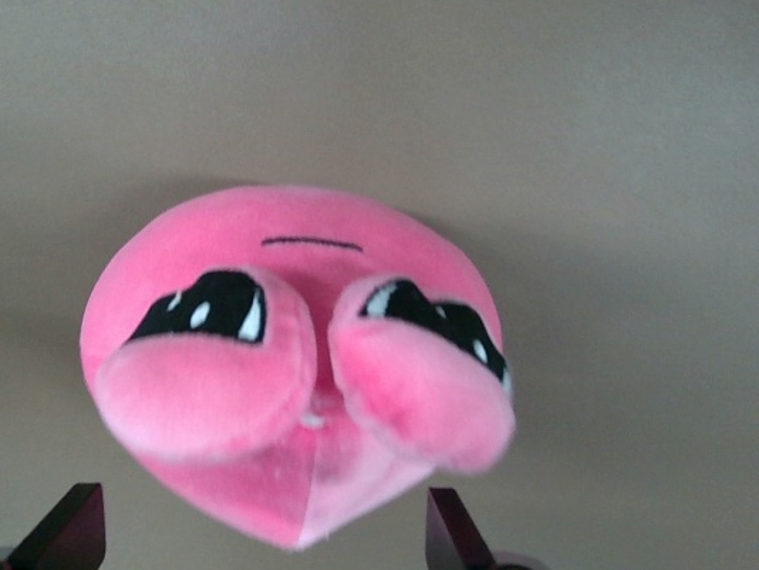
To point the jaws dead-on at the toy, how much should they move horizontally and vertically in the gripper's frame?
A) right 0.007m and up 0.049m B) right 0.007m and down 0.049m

A

